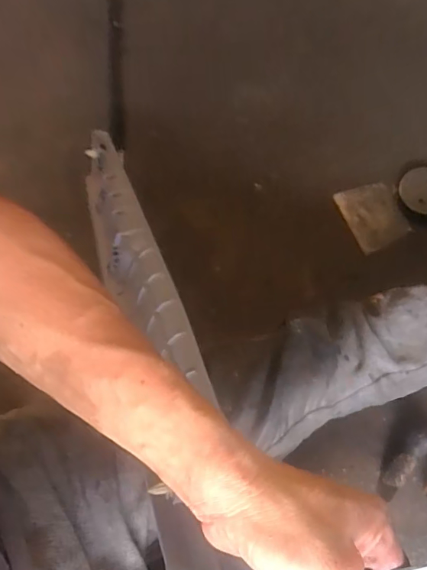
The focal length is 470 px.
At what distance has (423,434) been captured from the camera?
1.872ft

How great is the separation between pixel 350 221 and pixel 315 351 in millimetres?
391

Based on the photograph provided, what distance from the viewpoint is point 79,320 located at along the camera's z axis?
0.253 m

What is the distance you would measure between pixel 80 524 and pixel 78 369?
0.652ft

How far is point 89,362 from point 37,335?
36 millimetres

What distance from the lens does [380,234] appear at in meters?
0.760

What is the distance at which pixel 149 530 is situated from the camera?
0.387 metres

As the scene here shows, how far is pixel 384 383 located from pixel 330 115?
0.660 m

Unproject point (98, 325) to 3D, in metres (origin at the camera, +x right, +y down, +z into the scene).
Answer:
(-0.056, 0.023, 0.252)

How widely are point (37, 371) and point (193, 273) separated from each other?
51.4 cm

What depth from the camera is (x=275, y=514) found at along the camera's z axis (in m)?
0.187

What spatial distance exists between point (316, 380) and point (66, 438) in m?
0.233

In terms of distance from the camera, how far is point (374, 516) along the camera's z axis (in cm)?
20.3

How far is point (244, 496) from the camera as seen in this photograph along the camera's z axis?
194 millimetres

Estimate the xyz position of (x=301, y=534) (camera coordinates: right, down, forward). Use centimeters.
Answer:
(3.8, 10.8, 18.2)

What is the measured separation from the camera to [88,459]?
0.387 meters

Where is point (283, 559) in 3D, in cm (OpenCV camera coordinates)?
(2.9, 11.8, 17.9)

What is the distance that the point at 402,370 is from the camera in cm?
50.8
